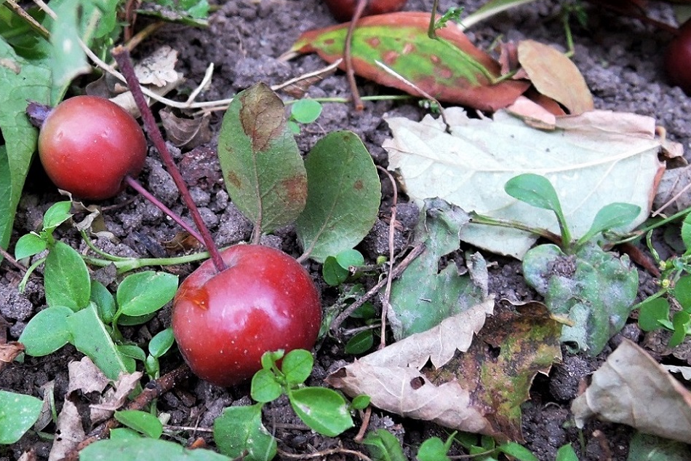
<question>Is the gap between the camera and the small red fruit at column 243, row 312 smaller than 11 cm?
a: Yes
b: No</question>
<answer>b</answer>
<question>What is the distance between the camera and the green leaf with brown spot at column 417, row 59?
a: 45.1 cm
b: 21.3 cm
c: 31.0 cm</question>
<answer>b</answer>
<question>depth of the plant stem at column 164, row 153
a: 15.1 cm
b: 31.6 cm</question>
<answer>a</answer>
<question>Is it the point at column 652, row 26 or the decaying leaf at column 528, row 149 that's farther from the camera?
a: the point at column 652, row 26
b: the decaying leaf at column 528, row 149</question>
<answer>a</answer>
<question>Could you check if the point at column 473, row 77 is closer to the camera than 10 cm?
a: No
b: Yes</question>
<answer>a</answer>
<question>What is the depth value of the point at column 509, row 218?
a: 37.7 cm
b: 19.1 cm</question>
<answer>b</answer>
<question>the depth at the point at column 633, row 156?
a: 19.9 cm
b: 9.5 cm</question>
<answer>a</answer>
